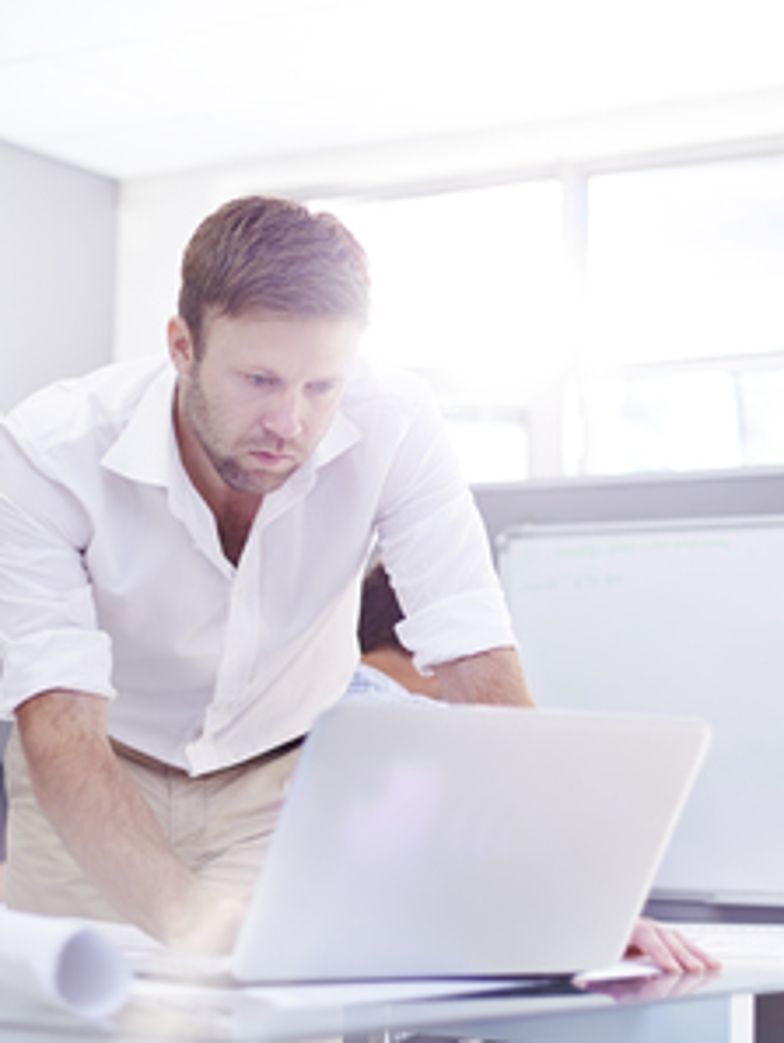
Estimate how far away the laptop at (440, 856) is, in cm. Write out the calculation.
Endpoints: (235, 978), (708, 729)
Physical size ≈ 28.2 cm
Size in the image = √((708 - 235)² + (978 - 729)²) = 535 px
Focal length ≈ 1820 px
Distance = focal length · physical size / size in the image = 1820 · 28.2 / 535 = 95.9 cm
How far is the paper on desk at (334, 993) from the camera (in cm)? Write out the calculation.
Endpoints: (132, 988), (522, 988)
Physical size ≈ 19.5 cm
Size in the image = 522 - 132 = 390 px
Distance = focal length · physical size / size in the image = 1820 · 19.5 / 390 = 91.0 cm
